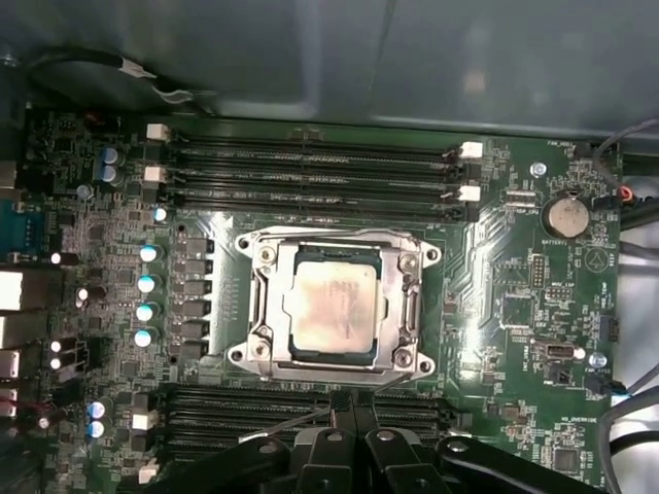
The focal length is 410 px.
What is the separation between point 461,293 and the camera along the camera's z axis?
205mm

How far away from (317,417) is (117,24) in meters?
0.18

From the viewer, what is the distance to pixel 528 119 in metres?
0.19

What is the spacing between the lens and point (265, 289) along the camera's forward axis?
0.653ft

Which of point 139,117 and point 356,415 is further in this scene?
point 139,117

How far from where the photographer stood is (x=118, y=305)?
0.20 m

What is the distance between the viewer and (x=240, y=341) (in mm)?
203

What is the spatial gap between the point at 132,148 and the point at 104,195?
0.03 metres

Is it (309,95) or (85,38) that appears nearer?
(85,38)

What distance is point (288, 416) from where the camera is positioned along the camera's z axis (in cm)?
20.0

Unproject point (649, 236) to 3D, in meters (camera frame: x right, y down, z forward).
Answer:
(0.177, -0.008, 0.222)

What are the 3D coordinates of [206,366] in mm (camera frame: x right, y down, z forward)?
(-60, 57, 203)

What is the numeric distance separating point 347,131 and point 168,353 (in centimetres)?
14.3

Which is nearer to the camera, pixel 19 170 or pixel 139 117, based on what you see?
pixel 19 170

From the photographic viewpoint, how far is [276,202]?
0.664 ft

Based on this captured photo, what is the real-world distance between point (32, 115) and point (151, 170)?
3.11 inches

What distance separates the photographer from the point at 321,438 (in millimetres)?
109

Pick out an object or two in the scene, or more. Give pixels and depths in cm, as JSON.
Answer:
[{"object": "green circuit board", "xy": [505, 279], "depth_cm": 20.5}, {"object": "thin silvery-grey metal cpu cover", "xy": [269, 308], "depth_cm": 19.8}]
